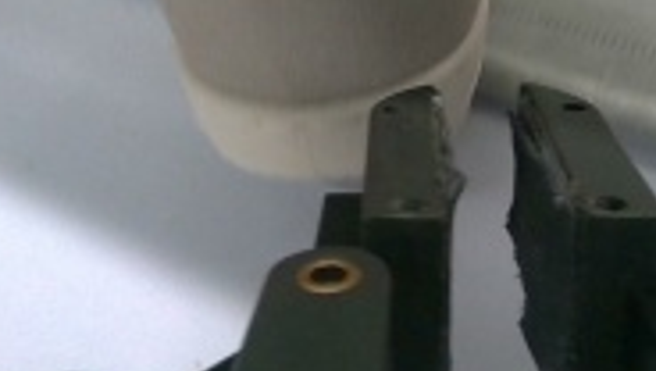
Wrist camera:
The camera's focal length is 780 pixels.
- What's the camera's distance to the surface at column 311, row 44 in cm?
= 10.4
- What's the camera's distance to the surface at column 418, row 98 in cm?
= 10.2
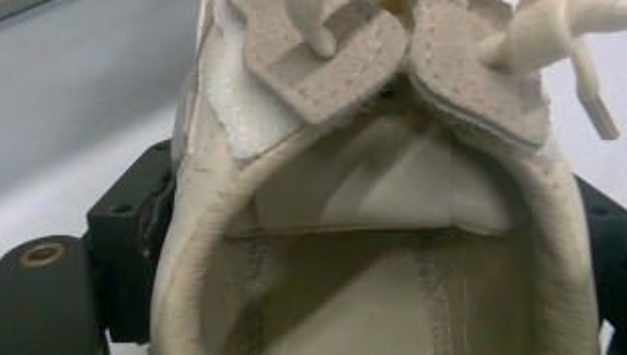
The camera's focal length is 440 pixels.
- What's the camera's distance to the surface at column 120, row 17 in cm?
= 16.0
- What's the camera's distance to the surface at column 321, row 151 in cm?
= 7.2
